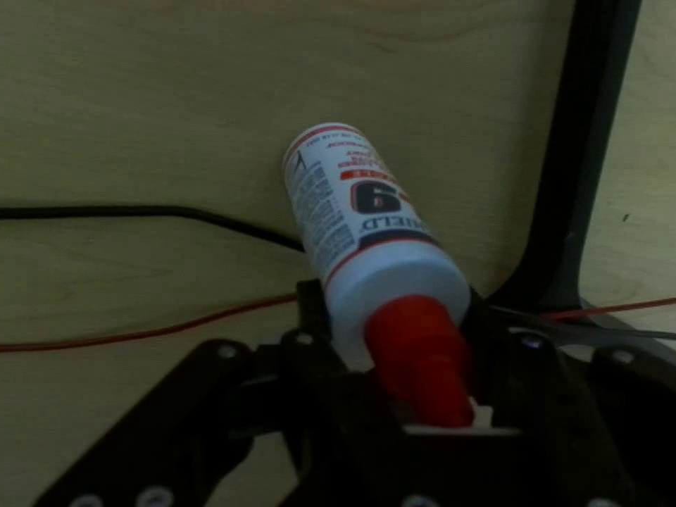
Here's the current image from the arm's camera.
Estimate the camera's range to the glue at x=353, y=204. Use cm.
About 16.9 centimeters from the camera.

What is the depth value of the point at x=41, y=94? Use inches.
I'd say 7.1 inches.

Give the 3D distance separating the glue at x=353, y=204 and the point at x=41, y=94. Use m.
Around 0.121 meters, point to point.

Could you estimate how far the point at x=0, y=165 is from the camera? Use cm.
Depth: 19.0 centimeters.

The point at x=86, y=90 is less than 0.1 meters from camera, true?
no

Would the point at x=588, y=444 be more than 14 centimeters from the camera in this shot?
no

